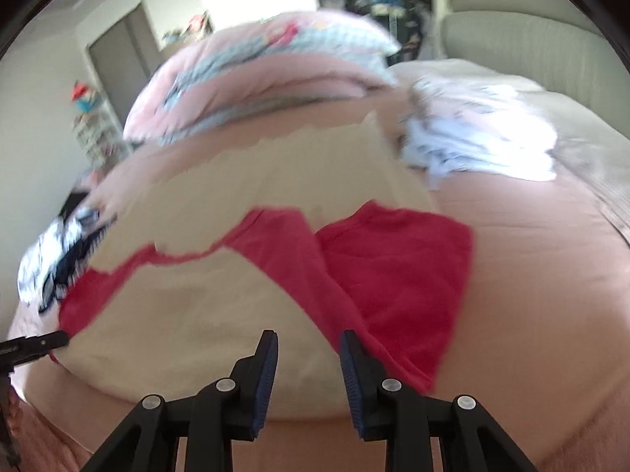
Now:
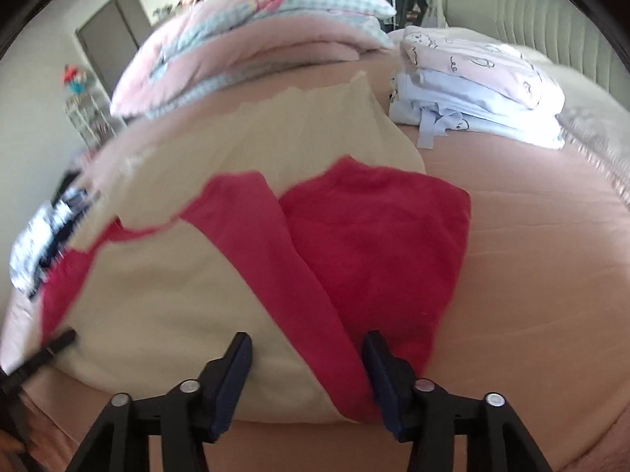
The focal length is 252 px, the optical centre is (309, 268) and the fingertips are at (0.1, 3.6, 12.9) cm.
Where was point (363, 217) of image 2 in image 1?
[387, 251]
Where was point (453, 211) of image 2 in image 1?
[461, 245]
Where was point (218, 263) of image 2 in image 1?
[265, 287]
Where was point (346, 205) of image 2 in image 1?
[373, 241]
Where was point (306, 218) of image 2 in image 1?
[339, 251]
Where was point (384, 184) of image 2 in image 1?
[404, 223]
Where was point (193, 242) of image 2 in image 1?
[238, 268]
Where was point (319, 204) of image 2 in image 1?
[350, 240]
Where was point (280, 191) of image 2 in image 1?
[315, 226]
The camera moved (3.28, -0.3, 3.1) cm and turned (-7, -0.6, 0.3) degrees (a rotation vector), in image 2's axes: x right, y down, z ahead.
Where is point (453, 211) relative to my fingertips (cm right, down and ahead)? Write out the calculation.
In image 1: (461, 245)
Lens distortion: too large to triangulate
Depth: about 14.4 cm
Right of the camera: about 9.6 cm
Down from the camera: about -3.7 cm
Offset = (right, down, depth) - fingertips = (9.6, -3.7, 14.4) - (0.1, 3.6, 12.9) = (9.5, -7.3, 1.5) cm
Between the fingers? no
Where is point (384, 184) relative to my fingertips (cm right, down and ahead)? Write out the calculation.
In image 1: (404, 223)
Lens distortion: too large to triangulate
Depth: about 17.0 cm
Right of the camera: about 5.4 cm
Down from the camera: about -6.1 cm
Offset = (right, down, depth) - fingertips = (5.4, -6.1, 17.0) - (0.1, 3.6, 12.9) = (5.3, -9.7, 4.1) cm
Between the fingers? no
